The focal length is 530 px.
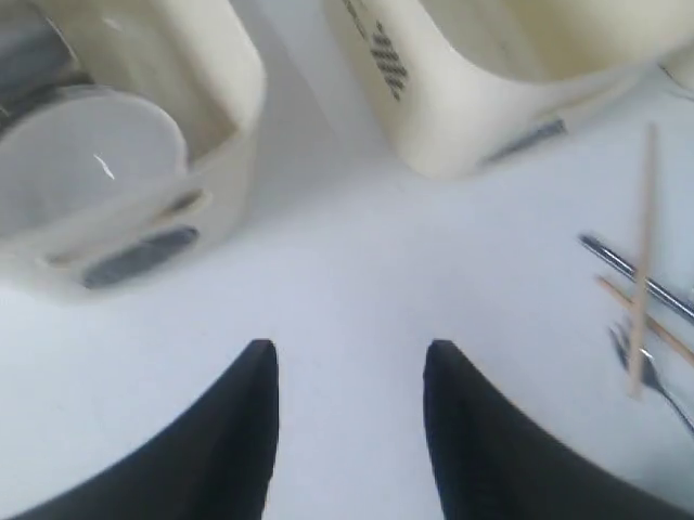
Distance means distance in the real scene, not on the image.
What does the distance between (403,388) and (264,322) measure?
0.104 metres

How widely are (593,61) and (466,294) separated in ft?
0.675

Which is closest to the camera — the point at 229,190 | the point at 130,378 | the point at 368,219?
the point at 229,190

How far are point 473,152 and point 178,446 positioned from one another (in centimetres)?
31.1

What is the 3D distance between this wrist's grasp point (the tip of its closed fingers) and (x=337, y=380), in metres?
0.245

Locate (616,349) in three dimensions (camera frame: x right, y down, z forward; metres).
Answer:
(0.195, 0.082, 0.387)

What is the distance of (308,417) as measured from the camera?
13.59 inches

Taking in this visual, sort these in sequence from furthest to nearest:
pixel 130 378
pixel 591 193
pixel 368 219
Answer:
1. pixel 591 193
2. pixel 368 219
3. pixel 130 378

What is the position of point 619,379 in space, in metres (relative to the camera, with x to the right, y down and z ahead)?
(0.193, 0.101, 0.380)

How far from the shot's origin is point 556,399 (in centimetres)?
37.0

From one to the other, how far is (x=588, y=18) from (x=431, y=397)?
392 millimetres

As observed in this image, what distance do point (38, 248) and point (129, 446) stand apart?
0.162 m

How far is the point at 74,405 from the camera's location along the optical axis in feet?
1.087

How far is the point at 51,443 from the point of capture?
0.322 m

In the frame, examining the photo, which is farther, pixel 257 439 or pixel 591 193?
pixel 591 193

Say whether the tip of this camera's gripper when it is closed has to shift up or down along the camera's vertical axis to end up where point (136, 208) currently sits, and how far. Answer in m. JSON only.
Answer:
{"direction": "up", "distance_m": 0.044}

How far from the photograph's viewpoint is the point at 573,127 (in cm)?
45.3

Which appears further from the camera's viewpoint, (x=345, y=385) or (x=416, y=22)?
(x=345, y=385)

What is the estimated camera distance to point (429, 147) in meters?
0.366

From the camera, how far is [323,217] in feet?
1.300

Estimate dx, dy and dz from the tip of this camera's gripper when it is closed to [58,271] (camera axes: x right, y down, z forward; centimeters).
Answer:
(-13.9, -1.5, 13.9)

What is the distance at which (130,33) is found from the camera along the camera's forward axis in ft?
1.367

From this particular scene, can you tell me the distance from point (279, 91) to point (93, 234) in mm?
235

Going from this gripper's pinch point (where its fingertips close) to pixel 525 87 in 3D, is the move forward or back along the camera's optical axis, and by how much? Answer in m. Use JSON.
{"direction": "forward", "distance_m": 0.156}

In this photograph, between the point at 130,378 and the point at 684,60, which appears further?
the point at 684,60

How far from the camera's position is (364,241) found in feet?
1.291

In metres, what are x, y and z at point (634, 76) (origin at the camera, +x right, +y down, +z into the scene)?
(0.179, -0.099, 0.334)
